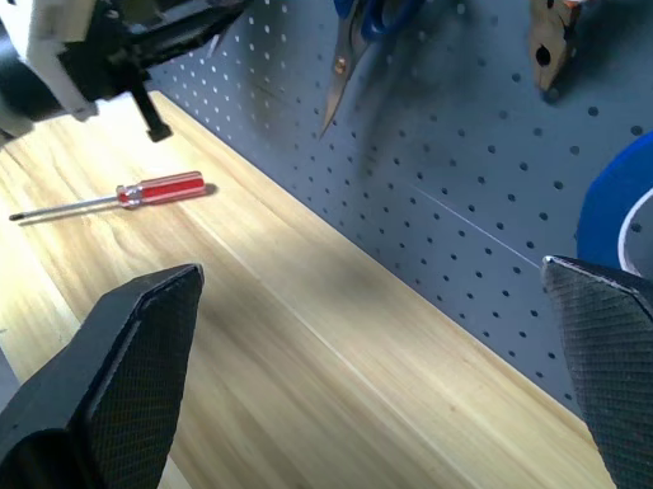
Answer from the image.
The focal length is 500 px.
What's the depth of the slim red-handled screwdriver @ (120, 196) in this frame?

49.7 cm

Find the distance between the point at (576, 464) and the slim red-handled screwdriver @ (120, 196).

45.7 cm

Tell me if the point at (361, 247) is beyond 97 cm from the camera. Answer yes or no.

No

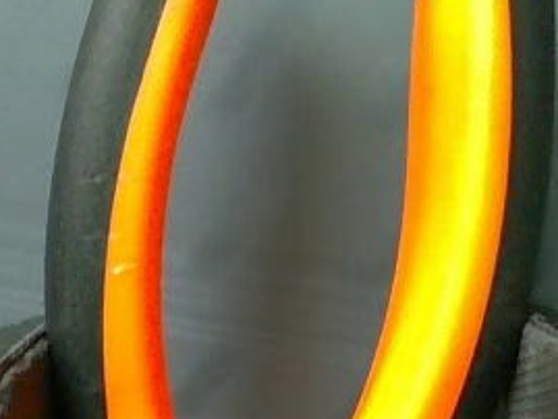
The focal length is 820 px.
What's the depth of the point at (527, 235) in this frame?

8.7 cm

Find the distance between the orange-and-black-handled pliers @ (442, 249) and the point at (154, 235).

2.9 cm

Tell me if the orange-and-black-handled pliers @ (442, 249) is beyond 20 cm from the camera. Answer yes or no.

No

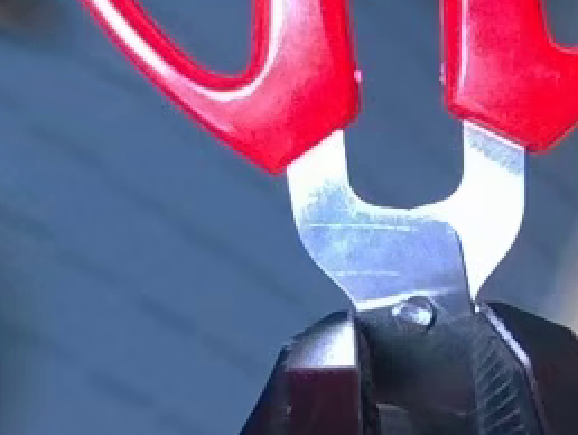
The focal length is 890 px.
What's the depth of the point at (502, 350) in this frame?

8.6 cm

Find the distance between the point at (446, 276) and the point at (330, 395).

2.4 cm

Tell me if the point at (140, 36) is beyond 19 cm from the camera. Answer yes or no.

No

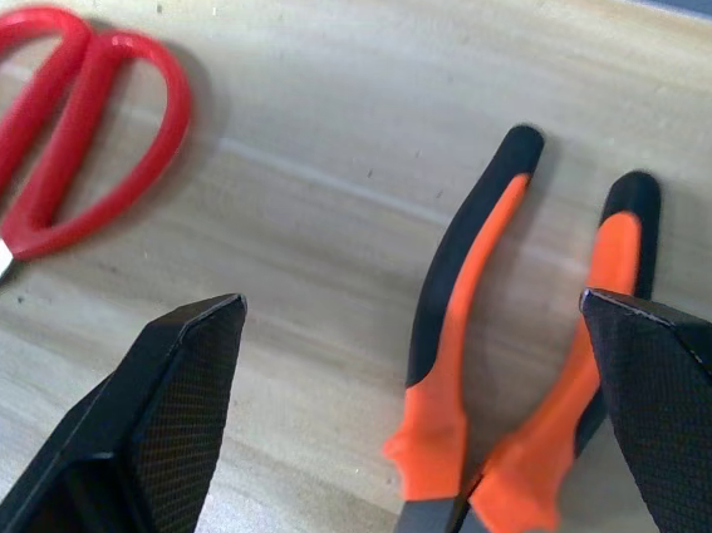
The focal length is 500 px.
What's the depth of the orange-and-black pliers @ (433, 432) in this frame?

12.3 cm

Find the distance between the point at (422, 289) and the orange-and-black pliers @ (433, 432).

3.8 cm

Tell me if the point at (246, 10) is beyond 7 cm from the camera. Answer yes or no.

Yes

